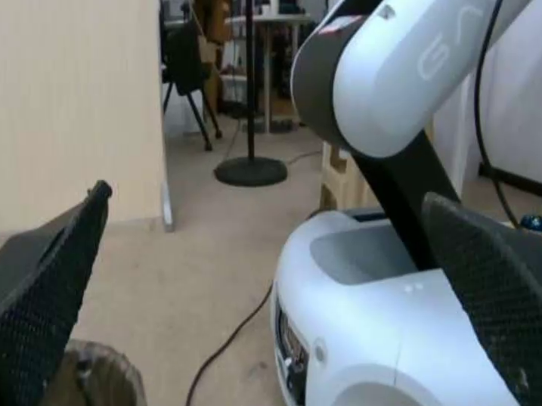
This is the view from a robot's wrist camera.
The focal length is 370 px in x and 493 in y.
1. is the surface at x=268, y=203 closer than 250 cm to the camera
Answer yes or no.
yes
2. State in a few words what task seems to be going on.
Unclear; no definite task visible
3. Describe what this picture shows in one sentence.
Two dark textured gripper fingers frame a view of a room with a white and black robot on the right, a pale panel on the left, and a chair, a table and a round black stand base in the background.
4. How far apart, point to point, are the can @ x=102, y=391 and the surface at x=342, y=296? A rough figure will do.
The distance is about 33 cm.
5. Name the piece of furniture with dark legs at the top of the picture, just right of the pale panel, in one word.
Chair
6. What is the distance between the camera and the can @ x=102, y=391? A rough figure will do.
I'd estimate 37 cm.
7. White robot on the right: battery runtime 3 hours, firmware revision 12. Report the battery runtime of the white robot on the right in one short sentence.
The white robot's battery runtime is 3 hours.
